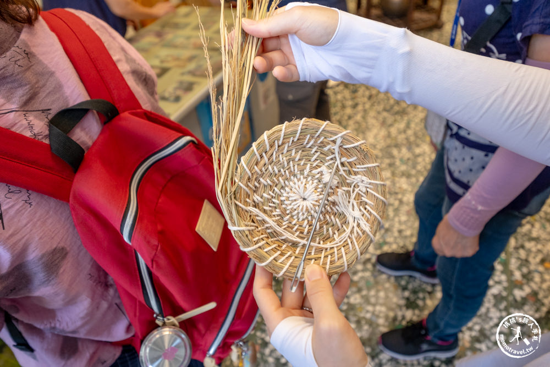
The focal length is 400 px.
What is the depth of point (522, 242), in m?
1.40
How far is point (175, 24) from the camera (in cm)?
151.1
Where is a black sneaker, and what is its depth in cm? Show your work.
Pixel: (415, 344)
Edges: (378, 339), (457, 348)
Span in pixels = √((457 − 378)² + (348 − 339)²) = 80 px
Real span ≈ 23.0 cm
Distance = focal length × real span ÷ span in pixels = 400 × 23.0 ÷ 80 = 115.0 cm
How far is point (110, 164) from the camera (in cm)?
65.2
